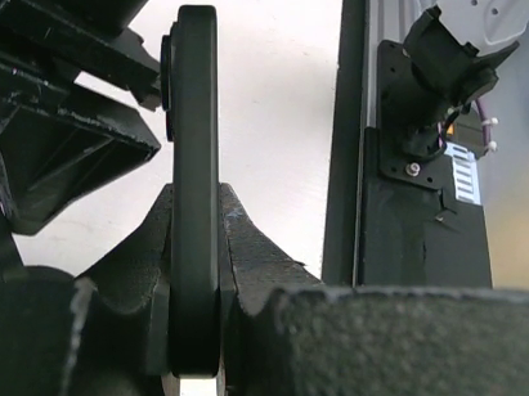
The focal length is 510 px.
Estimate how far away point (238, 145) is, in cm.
50.7
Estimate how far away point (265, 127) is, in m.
0.525
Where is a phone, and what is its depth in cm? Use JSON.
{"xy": [196, 142], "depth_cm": 9.0}
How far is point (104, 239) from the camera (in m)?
0.430
